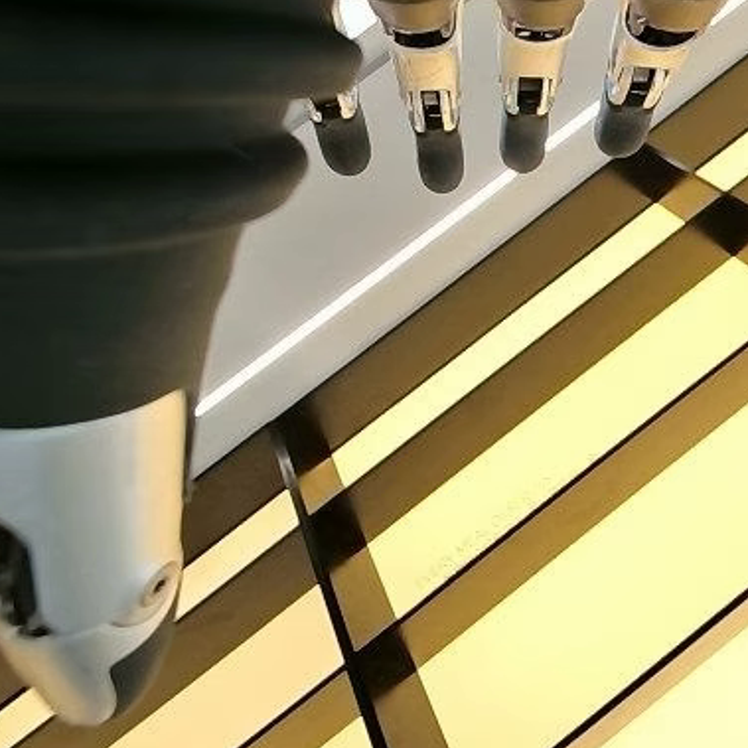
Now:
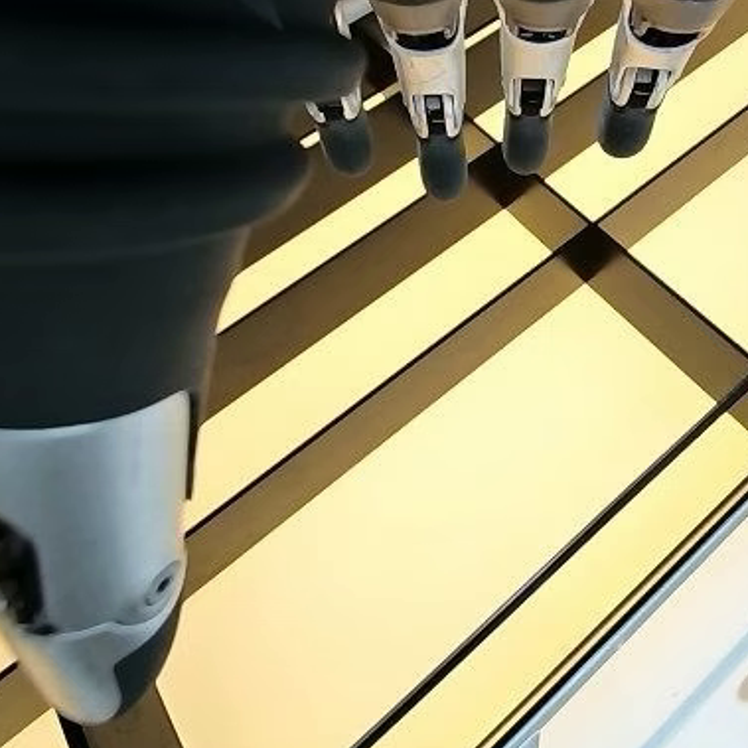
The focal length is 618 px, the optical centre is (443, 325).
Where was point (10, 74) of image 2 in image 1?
on the gripper
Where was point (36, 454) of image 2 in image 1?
on the gripper
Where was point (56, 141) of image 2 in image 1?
on the gripper
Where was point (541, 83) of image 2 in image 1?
on the gripper
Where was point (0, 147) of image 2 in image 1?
on the gripper
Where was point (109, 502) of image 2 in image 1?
on the gripper
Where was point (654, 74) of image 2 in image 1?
on the gripper
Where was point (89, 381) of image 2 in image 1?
on the gripper
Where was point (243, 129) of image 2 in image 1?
on the gripper
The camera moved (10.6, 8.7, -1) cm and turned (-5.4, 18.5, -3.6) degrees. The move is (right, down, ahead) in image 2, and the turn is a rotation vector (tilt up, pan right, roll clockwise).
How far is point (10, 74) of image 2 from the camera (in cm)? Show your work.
Match in image 1: it moves with the camera, so can't triangulate
Depth ~ 4.8 cm
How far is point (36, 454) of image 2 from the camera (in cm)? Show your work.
Match in image 1: it moves with the camera, so can't triangulate
Depth ~ 6.1 cm
